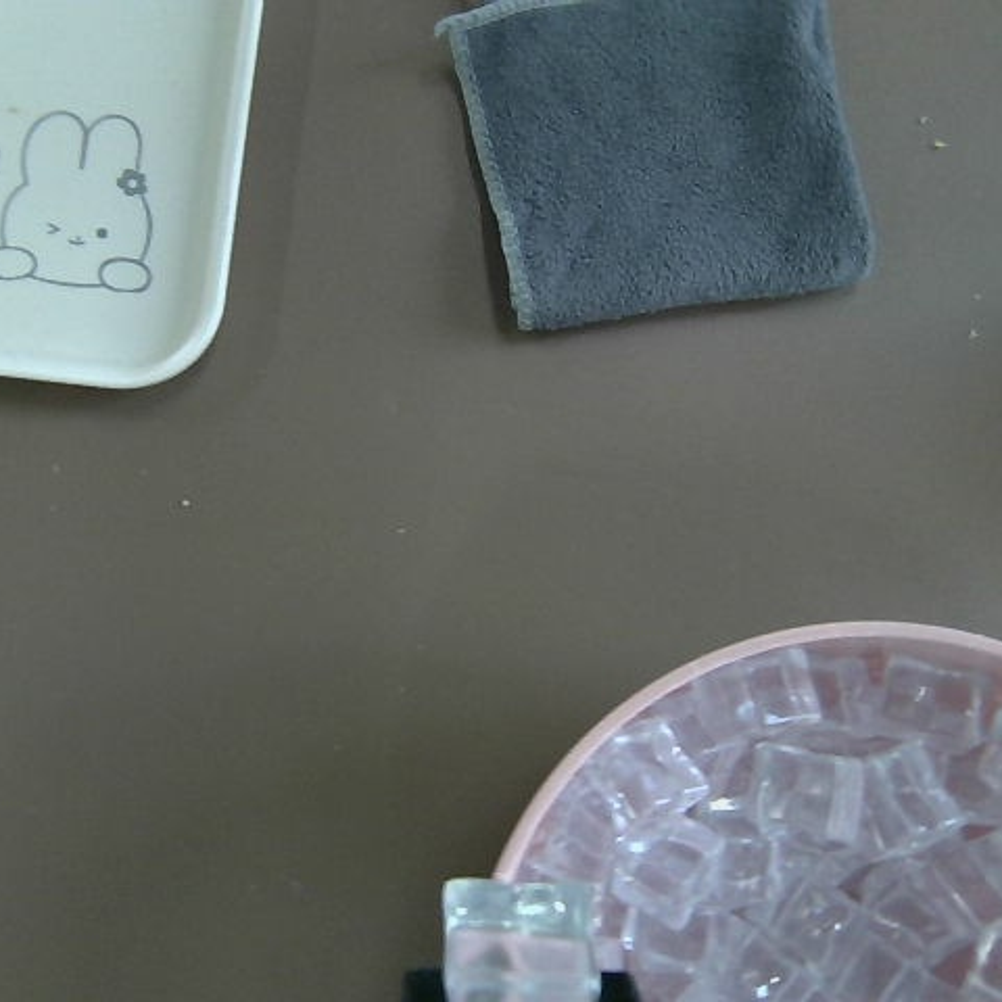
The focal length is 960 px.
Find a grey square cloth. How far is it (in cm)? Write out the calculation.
Position in the image: (664, 145)
Edges: (480, 172), (843, 120)
Size in the image = √((843 − 480)² + (172 − 120)²) = 367 px
Real size ≈ 12.3 cm
Distance = focal length × real size ÷ size in the image = 960 × 12.3 ÷ 367 = 32.2 cm
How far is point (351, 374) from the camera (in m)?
0.337
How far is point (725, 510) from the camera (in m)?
0.330
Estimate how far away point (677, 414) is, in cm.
33.3
